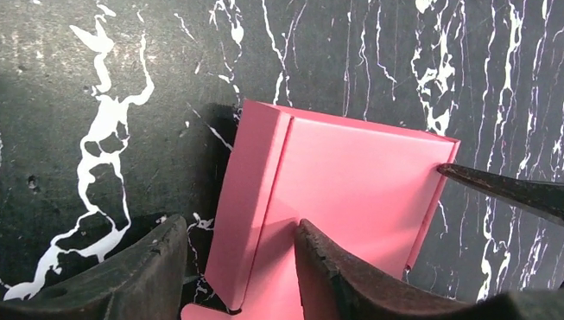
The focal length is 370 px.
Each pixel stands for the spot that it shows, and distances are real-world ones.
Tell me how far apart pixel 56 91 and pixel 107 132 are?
21 millimetres

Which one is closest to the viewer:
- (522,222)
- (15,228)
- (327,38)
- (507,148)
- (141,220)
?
(15,228)

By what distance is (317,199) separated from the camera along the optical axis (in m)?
0.152

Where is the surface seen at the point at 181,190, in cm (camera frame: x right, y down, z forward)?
(-4.1, 1.2, 14.9)

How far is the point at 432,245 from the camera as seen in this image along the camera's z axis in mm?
289

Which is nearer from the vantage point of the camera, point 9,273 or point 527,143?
point 9,273

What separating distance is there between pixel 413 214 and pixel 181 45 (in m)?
0.144

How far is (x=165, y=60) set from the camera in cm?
13.7

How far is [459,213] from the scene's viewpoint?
1.015 ft

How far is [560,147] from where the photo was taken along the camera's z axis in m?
0.437

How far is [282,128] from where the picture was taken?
13.0cm

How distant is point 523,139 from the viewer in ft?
1.206

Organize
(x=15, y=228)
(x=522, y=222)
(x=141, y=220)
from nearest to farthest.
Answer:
(x=15, y=228), (x=141, y=220), (x=522, y=222)

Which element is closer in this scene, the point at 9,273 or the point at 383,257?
the point at 9,273

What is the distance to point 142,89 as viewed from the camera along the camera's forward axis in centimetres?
13.3

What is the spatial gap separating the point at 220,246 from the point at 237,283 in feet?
0.053

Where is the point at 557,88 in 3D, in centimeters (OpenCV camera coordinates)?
(27.2, -7.0, 40.0)

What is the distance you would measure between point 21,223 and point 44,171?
0.018m

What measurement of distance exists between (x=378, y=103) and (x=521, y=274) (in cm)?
33.3

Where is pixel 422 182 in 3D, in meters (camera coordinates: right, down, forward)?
(0.072, 0.012, 0.199)

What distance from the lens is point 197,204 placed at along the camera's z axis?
0.154 m

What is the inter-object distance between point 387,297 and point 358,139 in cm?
9.1
